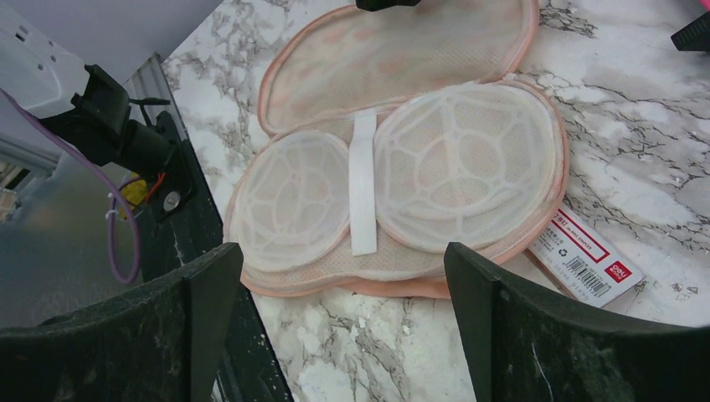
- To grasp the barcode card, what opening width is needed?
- 3.8 centimetres.
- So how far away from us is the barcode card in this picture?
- 21.7 centimetres.
